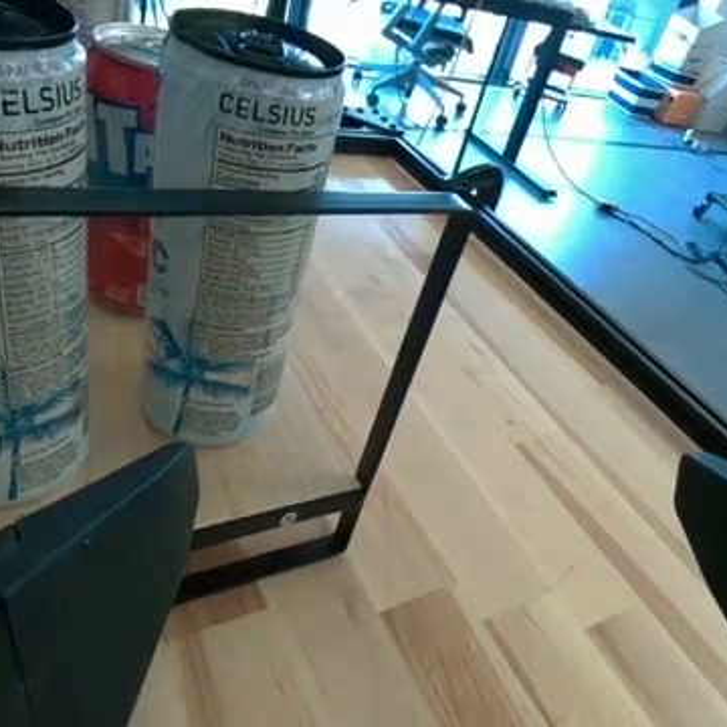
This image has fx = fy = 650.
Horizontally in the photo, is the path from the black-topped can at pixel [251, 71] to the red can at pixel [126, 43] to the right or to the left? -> Left.
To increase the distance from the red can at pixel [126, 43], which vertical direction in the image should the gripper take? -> Down.
